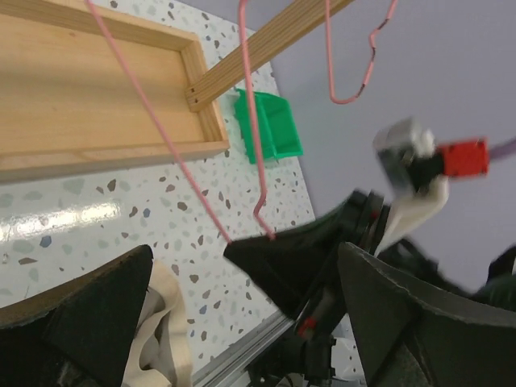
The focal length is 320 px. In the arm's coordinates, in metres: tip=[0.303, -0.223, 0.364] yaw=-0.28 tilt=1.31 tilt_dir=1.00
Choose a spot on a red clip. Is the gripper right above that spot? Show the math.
Red clip: at (466, 157)
Where the gripper would land: (36, 282)
Error right in the image ≈ 0.062 m
Error up in the image ≈ 0.041 m
Image right, in the arm's axes = (cos(yaw), sin(yaw)) = (cos(-0.28), sin(-0.28)) = (0.961, -0.276)
Image up, in the arm's axes = (-sin(yaw), cos(yaw)) = (0.276, 0.961)
Move = error right × image right + error up × image up = 0.062 × (0.961, -0.276) + 0.041 × (0.276, 0.961) = (0.071, 0.022) m
Goal = tip + move = (0.303, -0.223) + (0.071, 0.022) = (0.374, -0.201) m
Distance to move = √(0.071² + 0.022²) = 0.074 m
Lined up (within 0.02 m)? 0.074 ≥ 0.02, so no
